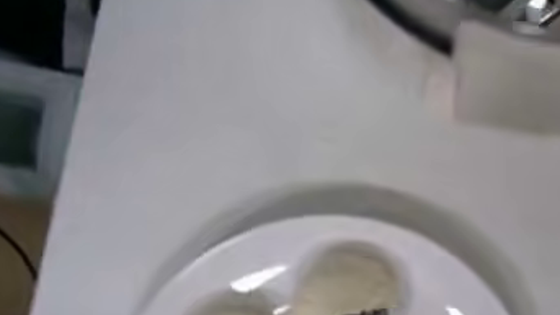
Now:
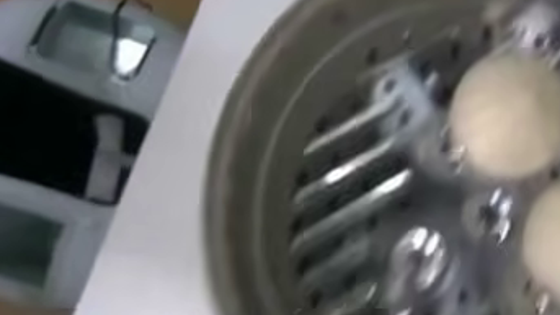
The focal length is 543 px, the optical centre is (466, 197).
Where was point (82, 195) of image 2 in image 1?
[60, 67]
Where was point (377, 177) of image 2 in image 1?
out of view
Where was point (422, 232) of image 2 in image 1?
out of view
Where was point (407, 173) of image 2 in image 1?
out of view
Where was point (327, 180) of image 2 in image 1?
out of view
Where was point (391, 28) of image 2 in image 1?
out of view
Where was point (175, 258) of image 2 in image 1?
out of view
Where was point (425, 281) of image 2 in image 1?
out of view
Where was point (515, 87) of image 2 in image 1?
out of view
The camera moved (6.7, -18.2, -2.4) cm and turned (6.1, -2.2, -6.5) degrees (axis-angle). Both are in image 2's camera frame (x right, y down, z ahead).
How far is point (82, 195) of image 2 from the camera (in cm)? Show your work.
Match in image 1: (60, 67)
Lens distortion: small
Corrected for the turn = (60, 67) rotated by (-6.1, 2.2, 6.5) degrees = (114, 88)
Parallax in y = 88 - 195 = -107 px
Pixels from centre = 88 - 197 = -109 px
Depth = (focal length · move down - pixels from centre · move ahead) / parallax = (543 · (-18.2) - (-109) · (-2.4)) / (-107) = (-9882.6 - 261.6) / (-107) = -10144.2 / (-107) = 94.8 cm
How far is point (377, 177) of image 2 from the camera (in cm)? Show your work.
Match in image 1: out of view, so can't triangulate
Estimated depth ≈ 33.6 cm
